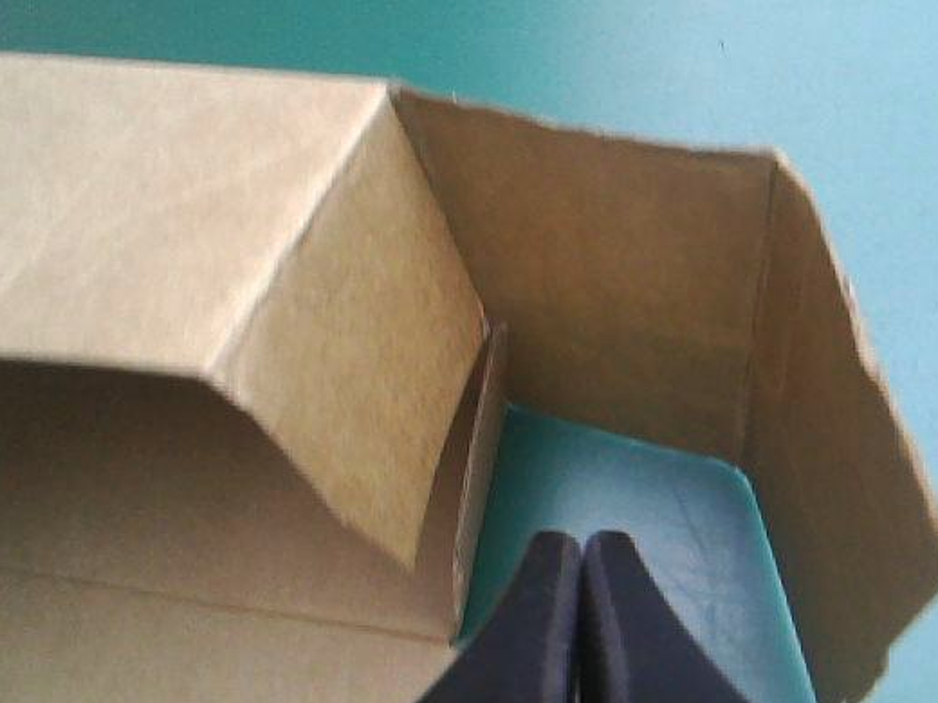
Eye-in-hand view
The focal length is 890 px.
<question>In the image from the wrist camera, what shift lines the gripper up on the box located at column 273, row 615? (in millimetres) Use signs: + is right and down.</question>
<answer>(-121, 149)</answer>
